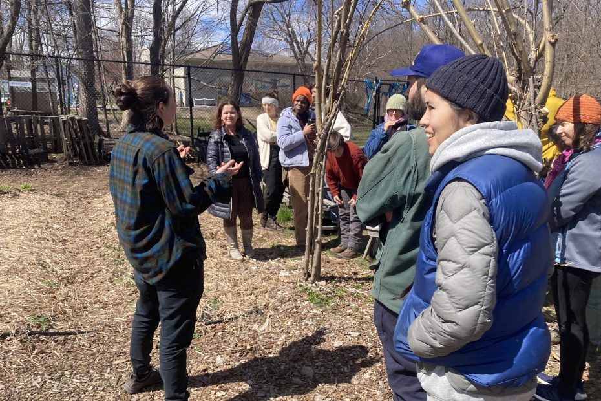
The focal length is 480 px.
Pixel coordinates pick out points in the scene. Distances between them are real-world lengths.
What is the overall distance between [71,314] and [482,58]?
380 centimetres

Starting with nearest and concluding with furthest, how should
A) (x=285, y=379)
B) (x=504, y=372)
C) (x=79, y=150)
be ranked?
(x=504, y=372) < (x=285, y=379) < (x=79, y=150)

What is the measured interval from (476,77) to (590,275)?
188 centimetres

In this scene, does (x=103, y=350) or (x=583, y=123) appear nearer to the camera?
(x=583, y=123)

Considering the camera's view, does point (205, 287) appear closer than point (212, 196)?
No

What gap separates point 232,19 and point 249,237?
1031cm

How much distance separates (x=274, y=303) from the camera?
4230 mm

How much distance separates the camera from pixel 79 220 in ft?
22.3

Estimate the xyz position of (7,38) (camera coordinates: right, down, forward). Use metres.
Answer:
(-7.39, -4.08, 12.04)

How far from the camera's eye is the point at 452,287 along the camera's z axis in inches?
56.1

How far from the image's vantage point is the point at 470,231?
1391 mm

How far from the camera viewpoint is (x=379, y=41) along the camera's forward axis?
22.7 metres

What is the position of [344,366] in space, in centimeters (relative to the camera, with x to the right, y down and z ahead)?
(31, 117, 337)

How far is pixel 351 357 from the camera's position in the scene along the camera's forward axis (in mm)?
3467

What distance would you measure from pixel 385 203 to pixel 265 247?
3.96 metres

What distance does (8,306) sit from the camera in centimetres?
393

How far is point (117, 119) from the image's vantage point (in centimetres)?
2103

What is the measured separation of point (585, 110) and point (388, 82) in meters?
13.3

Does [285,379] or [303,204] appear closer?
[285,379]

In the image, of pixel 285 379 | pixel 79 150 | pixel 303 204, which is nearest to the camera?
pixel 285 379

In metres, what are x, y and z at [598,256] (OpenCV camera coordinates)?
(1.70, 0.32, 2.72)

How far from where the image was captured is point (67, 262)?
17.0 ft

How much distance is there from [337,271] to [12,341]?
2.93 m
